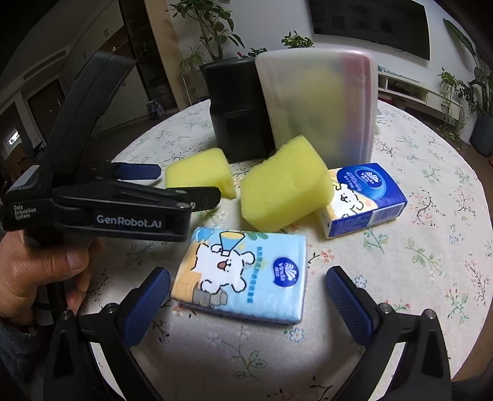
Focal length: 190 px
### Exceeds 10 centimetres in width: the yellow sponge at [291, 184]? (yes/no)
no

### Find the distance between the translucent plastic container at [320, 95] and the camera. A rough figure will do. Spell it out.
twelve centimetres

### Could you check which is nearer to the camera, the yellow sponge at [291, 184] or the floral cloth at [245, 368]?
the floral cloth

